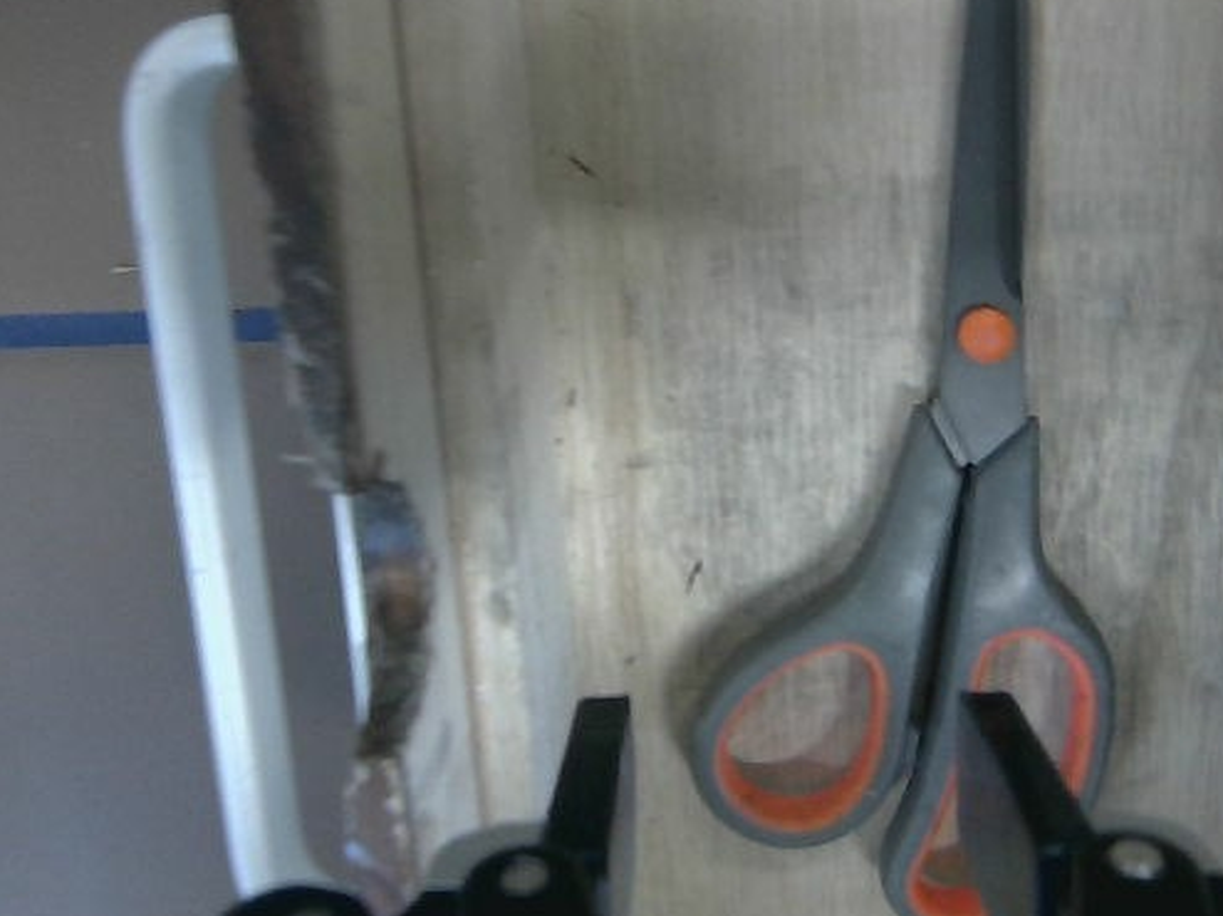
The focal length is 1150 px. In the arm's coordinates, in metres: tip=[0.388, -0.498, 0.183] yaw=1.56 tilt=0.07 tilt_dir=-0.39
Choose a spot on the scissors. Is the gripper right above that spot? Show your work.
Scissors: pixel (833, 709)
Where the gripper would land: (781, 583)
Offset right in the picture ≈ 0.009 m
Offset up in the picture ≈ -0.027 m
Picture right, in the arm's axes = (cos(yaw), sin(yaw)) = (cos(1.56), sin(1.56)) = (0.011, 1.000)
Picture up, in the arm's axes = (-sin(yaw), cos(yaw)) = (-1.000, 0.011)
Move = offset right × picture right + offset up × picture up = 0.009 × (0.011, 1.000) + (-0.027) × (-1.000, 0.011) = (0.027, 0.009) m
New position = tip + move = (0.388, -0.498) + (0.027, 0.009) = (0.415, -0.489) m
Length of the move = √(0.027² + 0.009²) = 0.028 m
Lined up (within 0.02 m)? 0.028 ≥ 0.02, so no
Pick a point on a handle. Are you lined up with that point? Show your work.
Handle: pixel (1018, 635)
Where the gripper would land: (781, 583)
Offset right in the picture ≈ 0.044 m
Offset up in the picture ≈ -0.009 m
Picture right, in the arm's axes = (cos(yaw), sin(yaw)) = (cos(1.56), sin(1.56)) = (0.011, 1.000)
Picture up, in the arm's axes = (-sin(yaw), cos(yaw)) = (-1.000, 0.011)
Move = offset right × picture right + offset up × picture up = 0.044 × (0.011, 1.000) + (-0.009) × (-1.000, 0.011) = (0.009, 0.044) m
New position = tip + move = (0.388, -0.498) + (0.009, 0.044) = (0.397, -0.454) m
Length of the move = √(0.009² + 0.044²) = 0.045 m
Lined up (within 0.02 m)? 0.045 ≥ 0.02, so no
